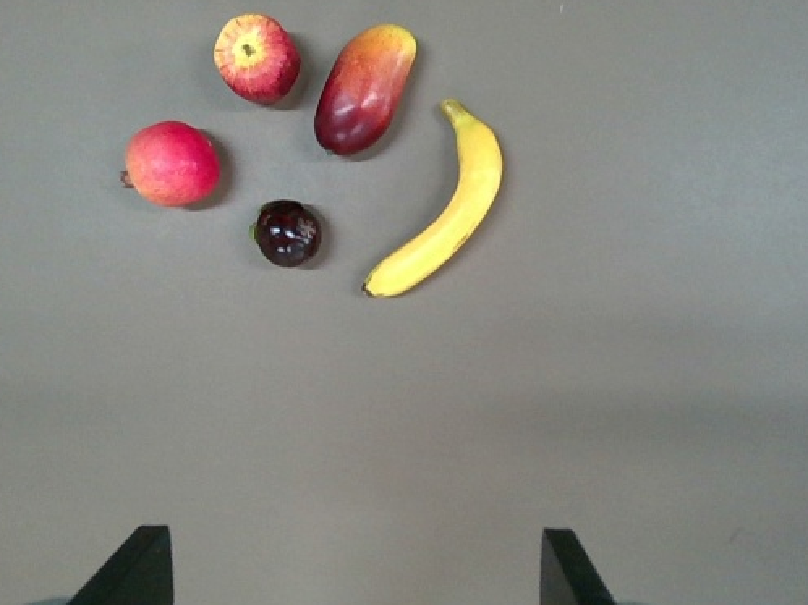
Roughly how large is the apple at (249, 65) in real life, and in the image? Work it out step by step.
Actual size ~ 6.7 cm
Edges: (229, 86), (285, 30)
Size in the image = sqrt((285 - 229)**2 + (86 - 30)**2) = 79 px
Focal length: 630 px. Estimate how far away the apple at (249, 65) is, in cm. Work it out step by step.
Distance = focal length * actual size / size in the image = 630 * 6.7 / 79 = 53.4 cm
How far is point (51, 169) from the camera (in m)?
0.610
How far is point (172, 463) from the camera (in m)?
0.644
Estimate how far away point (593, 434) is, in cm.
60.7
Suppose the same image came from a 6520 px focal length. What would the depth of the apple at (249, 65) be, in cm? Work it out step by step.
Distance = focal length * actual size / size in the image = 6520 * 6.7 / 79 = 553.0 cm
